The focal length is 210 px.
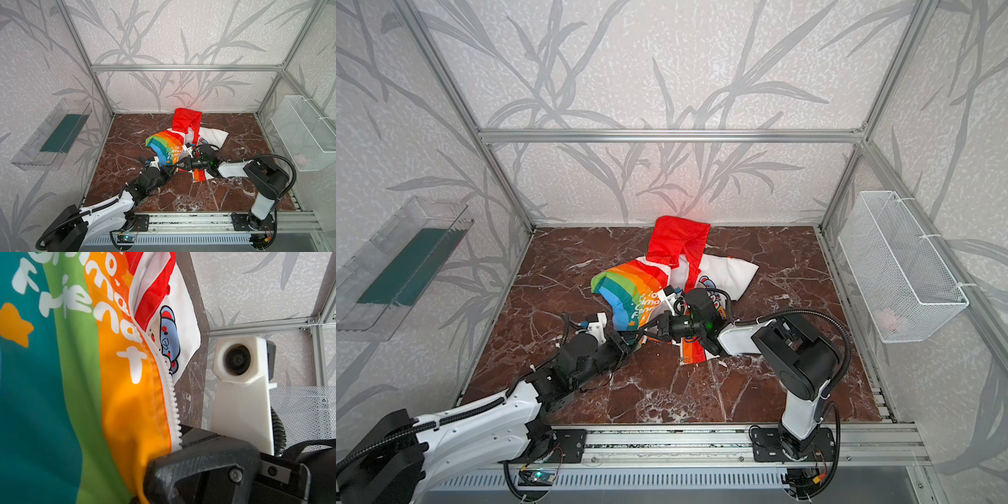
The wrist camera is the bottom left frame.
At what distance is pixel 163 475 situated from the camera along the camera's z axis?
91 mm

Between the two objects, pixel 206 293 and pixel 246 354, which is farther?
pixel 206 293

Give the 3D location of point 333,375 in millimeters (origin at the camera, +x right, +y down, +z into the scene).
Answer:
(546, -5, 724)

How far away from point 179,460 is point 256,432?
3.30 inches

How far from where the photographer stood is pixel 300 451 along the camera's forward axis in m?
0.204

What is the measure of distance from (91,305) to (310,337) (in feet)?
2.830

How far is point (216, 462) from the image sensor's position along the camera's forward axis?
0.379 feet

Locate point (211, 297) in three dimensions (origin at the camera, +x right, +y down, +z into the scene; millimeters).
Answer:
(149, -263, 754)

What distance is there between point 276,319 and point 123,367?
2.792ft

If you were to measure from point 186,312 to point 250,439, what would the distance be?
30.5 centimetres

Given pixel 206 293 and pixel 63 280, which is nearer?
pixel 63 280

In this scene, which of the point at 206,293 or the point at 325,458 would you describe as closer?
the point at 325,458

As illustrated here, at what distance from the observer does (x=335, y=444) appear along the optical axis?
7.84 inches

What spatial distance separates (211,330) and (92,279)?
0.811m

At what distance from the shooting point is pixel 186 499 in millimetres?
134

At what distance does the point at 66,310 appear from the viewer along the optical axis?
0.123 meters

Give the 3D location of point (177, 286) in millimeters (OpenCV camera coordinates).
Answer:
(16, -158, 402)

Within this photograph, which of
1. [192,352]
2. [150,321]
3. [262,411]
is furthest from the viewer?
[192,352]

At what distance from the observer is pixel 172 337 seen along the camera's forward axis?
1.240 feet

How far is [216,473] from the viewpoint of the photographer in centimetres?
13.1

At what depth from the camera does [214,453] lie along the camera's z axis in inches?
4.54

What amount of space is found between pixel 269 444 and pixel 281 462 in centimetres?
1.4

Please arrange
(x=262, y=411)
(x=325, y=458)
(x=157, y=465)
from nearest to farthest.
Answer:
(x=157, y=465), (x=262, y=411), (x=325, y=458)
